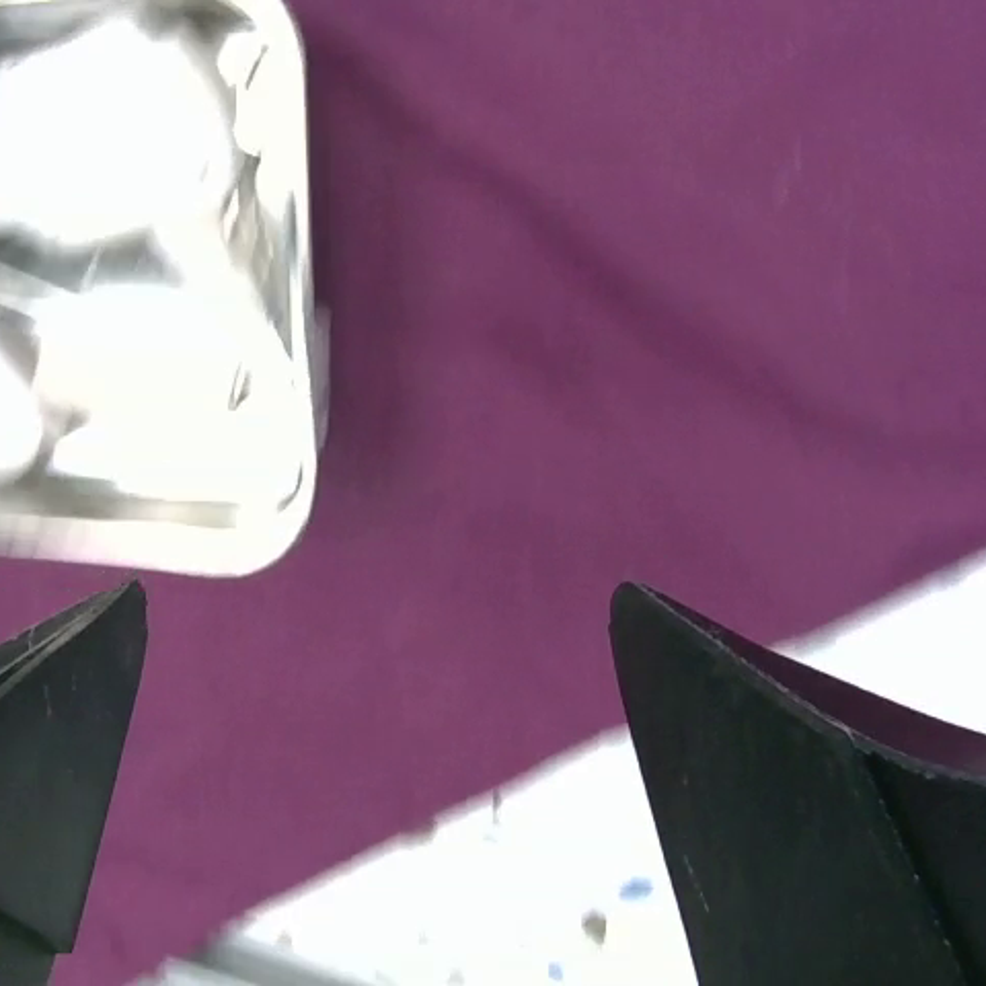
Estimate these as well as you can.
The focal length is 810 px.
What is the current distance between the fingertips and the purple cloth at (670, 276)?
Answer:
146 mm.
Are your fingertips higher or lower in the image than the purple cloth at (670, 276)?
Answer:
Lower.
